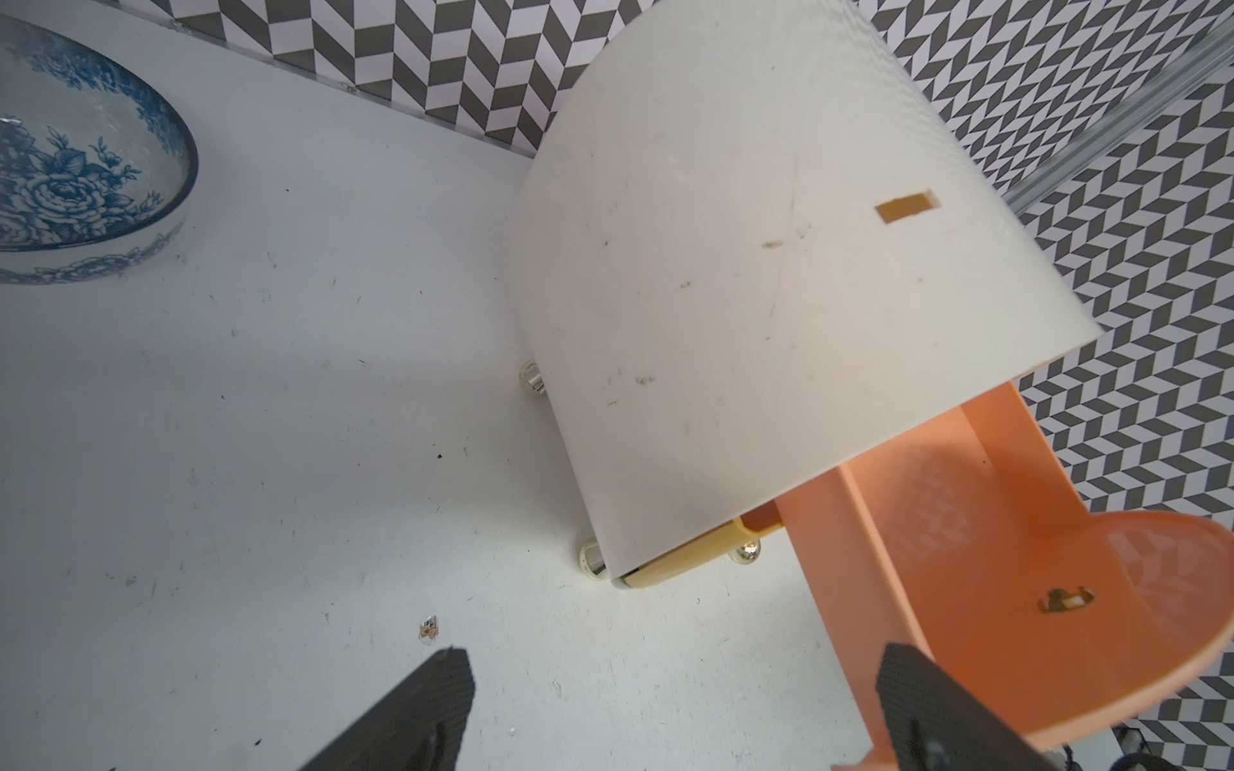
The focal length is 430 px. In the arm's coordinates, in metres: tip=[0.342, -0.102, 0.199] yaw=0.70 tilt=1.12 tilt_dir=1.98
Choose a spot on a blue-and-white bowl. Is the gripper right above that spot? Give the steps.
Blue-and-white bowl: pixel (135, 156)
Going straight down, the gripper lands at: (468, 678)
Offset right in the image ≈ -0.219 m
Offset up in the image ≈ 0.218 m
Image right, in the arm's axes = (cos(yaw), sin(yaw)) = (cos(0.70), sin(0.70)) = (0.765, 0.644)
Image up, in the arm's axes = (-sin(yaw), cos(yaw)) = (-0.644, 0.765)
Move = offset right × image right + offset up × image up = -0.219 × (0.765, 0.644) + 0.218 × (-0.644, 0.765) = (-0.308, 0.026) m
Target = tip + move = (0.342, -0.102) + (-0.308, 0.026) = (0.034, -0.076) m
Distance to move = √((-0.308)² + 0.026²) = 0.309 m
Lined up (within 0.02 m)? 0.309 ≥ 0.02, so no
